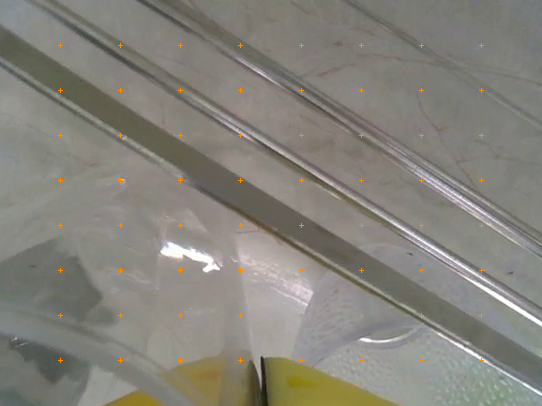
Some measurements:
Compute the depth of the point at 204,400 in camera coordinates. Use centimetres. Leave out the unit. 7.1
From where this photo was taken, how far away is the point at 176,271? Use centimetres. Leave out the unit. 20.1
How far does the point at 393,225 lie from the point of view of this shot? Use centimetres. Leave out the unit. 18.8
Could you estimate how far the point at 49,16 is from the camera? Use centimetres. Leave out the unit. 17.3
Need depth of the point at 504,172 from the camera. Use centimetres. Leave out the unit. 17.9
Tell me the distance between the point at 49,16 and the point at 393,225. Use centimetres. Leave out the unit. 15.9
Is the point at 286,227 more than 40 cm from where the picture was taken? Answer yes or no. No.
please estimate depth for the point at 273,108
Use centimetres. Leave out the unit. 17.7
